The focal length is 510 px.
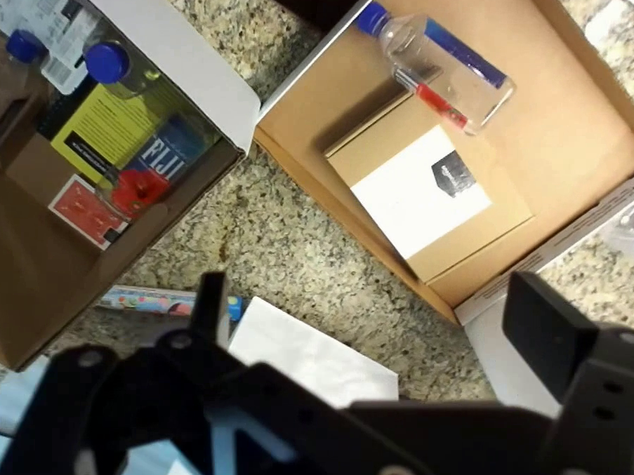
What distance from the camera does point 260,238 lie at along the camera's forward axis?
2.294ft

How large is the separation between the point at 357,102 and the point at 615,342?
0.534 m

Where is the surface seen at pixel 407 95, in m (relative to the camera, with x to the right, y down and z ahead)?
(0.102, -0.162, 0.598)

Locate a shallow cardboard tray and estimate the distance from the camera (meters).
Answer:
(573, 117), 0.644 meters

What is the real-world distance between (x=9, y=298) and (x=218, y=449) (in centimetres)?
51.3

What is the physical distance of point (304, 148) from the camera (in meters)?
0.643

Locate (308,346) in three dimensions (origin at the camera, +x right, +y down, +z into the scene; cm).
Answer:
(-1.2, 14.3, 66.9)

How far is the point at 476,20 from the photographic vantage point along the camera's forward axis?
59.0 cm

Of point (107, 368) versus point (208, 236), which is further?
point (208, 236)

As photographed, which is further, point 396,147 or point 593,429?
point 396,147

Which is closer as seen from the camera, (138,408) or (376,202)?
(138,408)

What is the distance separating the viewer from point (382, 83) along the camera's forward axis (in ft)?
2.017

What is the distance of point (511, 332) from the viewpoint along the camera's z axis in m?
0.163

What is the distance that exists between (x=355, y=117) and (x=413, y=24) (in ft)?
0.392

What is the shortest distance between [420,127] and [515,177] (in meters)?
0.151

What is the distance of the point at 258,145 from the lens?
23.72 inches

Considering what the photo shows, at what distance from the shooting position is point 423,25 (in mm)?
566

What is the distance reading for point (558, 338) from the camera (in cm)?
13.7

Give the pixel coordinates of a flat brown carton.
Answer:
(425, 193)
